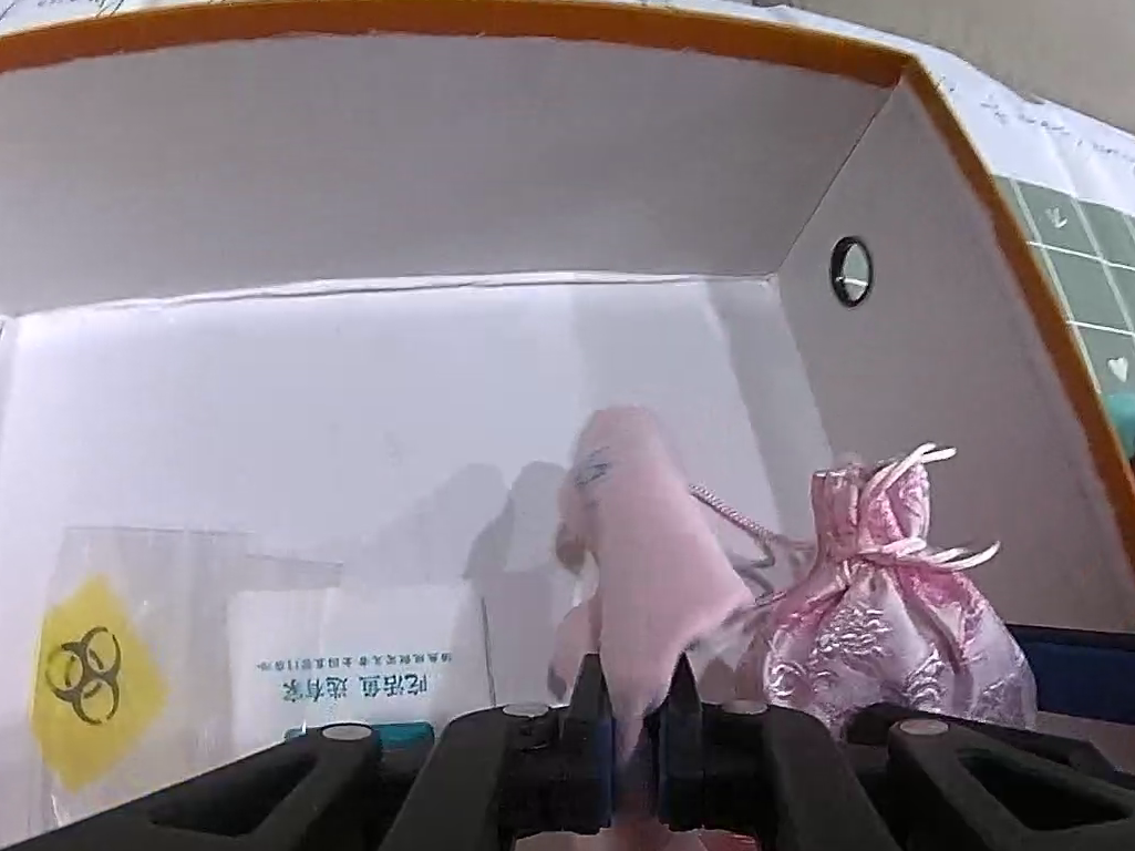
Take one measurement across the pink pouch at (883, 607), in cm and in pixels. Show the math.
True size ≈ 4.3 cm
Endpoints: (879, 467), (887, 701)
Apparent size = sqrt((887 - 879)^2 + (701 - 467)^2) = 234 px
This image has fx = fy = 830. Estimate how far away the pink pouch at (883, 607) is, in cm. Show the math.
Depth = focal length * true size / apparent size = 830 * 4.3 / 234 = 15.3 cm
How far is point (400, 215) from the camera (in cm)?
22.8
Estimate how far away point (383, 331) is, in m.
0.249
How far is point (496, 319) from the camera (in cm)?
26.1
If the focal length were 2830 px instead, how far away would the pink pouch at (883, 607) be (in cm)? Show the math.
Depth = focal length * true size / apparent size = 2830 * 4.3 / 234 = 52.0 cm
